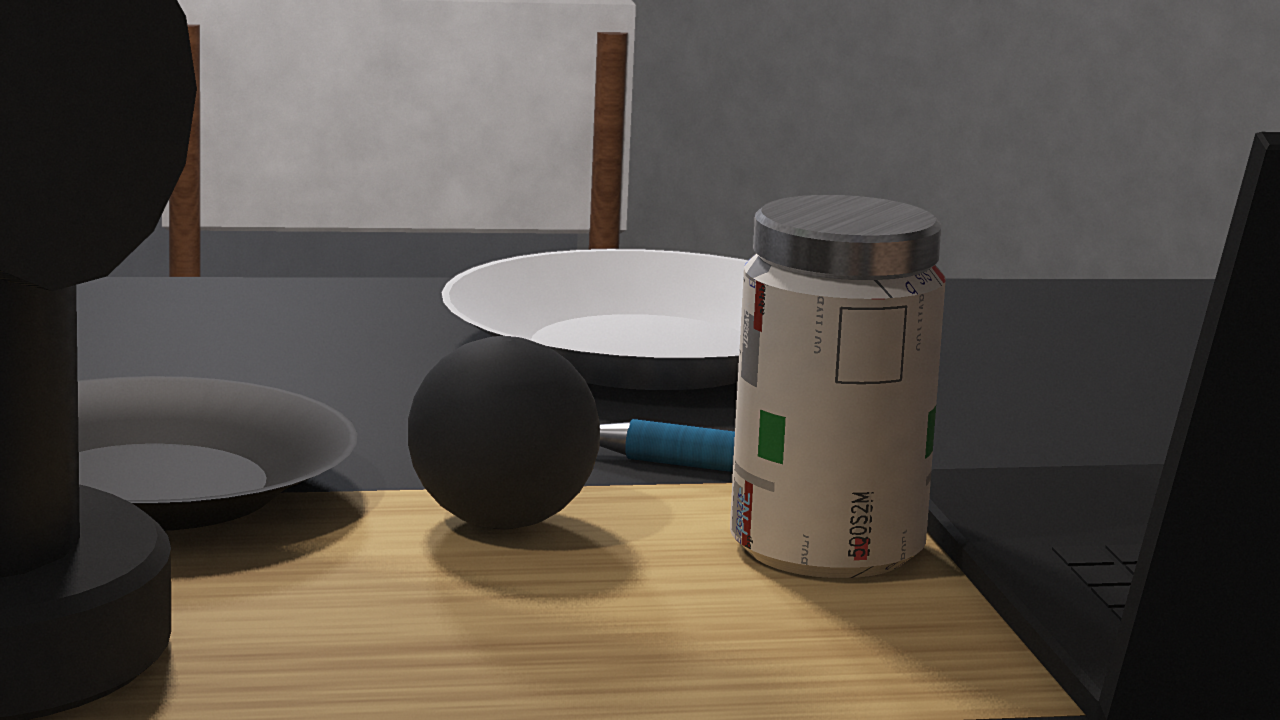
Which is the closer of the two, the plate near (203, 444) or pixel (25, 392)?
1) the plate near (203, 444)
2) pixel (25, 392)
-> 2
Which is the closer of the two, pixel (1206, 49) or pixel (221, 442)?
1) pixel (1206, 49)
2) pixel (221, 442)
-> 2
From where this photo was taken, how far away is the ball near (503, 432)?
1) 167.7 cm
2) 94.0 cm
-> 2
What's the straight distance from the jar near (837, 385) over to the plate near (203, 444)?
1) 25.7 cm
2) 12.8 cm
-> 1
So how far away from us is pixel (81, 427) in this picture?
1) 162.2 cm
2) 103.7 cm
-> 2
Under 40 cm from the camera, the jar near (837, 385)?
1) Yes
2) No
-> 2
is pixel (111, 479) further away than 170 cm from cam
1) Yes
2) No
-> 2
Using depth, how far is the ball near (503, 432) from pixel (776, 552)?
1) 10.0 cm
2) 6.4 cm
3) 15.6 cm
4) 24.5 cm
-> 1
